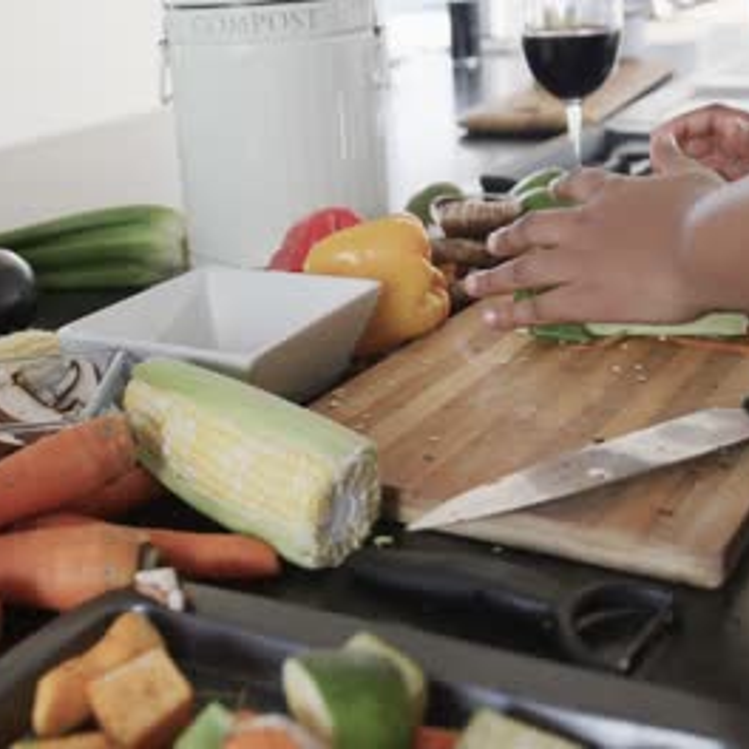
The distance between the lens and the yellow bell pepper is 1340 mm.
The estimated depth of the surface at column 557, row 415 from the camera is 1215 mm.
The camera is separated from the white ceramic bowl by 1325 mm.
When the surface at column 588, row 407 and the surface at column 324, row 458 are compared by distance to the camera, the closer is the surface at column 324, row 458.
Relative to the camera, the kitchen knife sits at a depth of 1138 mm.
Seen from the camera, the corn cob @ column 256, row 461 lies at a depth of 1069 mm.
